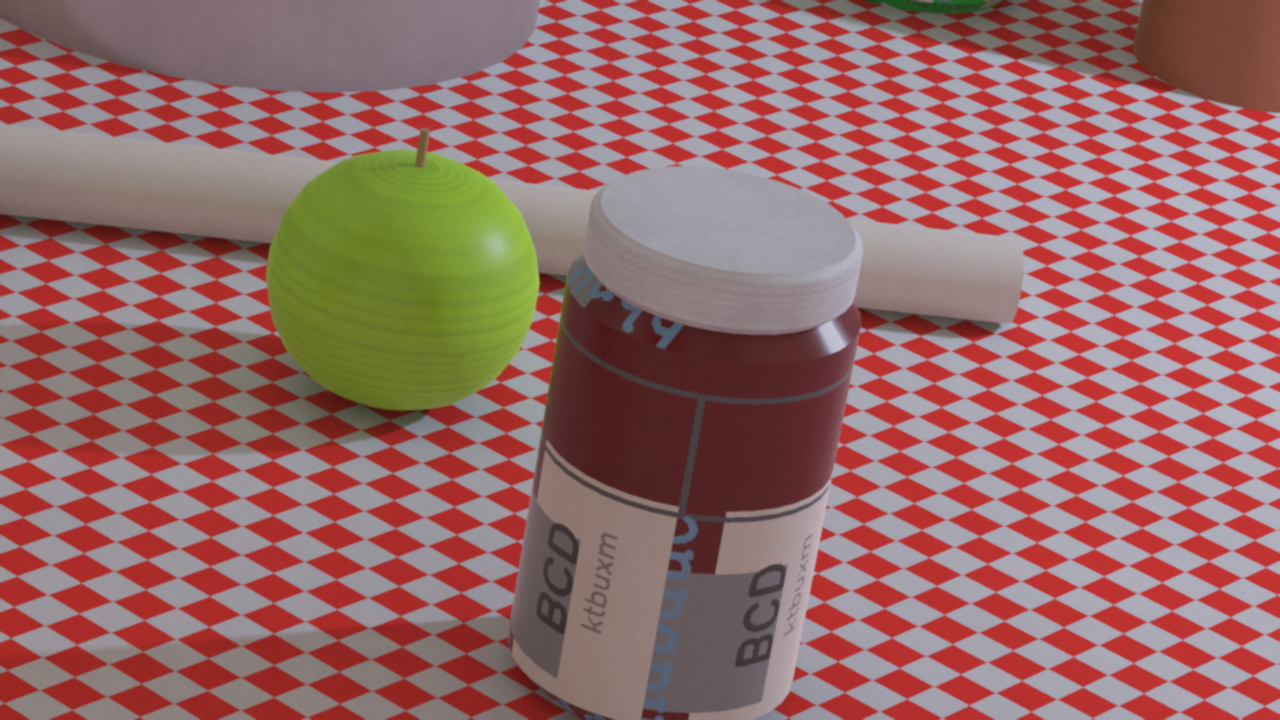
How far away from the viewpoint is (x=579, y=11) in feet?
5.053

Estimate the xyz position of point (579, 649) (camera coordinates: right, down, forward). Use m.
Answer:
(-0.014, 0.067, 1.102)

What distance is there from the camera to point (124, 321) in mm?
1273

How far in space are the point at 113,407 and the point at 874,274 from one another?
23.6 centimetres

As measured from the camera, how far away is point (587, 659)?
1102mm

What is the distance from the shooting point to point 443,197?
4.006ft

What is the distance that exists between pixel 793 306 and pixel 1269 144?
495mm

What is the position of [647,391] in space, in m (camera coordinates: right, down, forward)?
(0.002, 0.007, 1.071)

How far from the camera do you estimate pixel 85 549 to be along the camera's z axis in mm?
1152

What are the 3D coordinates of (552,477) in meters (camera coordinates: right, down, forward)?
(-0.020, 0.027, 1.099)

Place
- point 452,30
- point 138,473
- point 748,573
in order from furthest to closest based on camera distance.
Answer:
point 452,30 > point 138,473 > point 748,573

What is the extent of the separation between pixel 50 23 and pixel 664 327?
1.405 ft

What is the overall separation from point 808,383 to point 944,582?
0.483 feet

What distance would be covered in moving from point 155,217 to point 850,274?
30.0 centimetres

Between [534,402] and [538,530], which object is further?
[534,402]

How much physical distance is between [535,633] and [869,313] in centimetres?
27.1

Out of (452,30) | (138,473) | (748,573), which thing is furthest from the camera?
(452,30)

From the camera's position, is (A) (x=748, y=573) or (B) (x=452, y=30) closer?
(A) (x=748, y=573)

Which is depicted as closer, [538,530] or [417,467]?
[538,530]

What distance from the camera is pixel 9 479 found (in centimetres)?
117.9

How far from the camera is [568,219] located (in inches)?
52.33

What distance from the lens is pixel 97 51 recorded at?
1439 mm

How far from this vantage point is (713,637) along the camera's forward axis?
1.096m
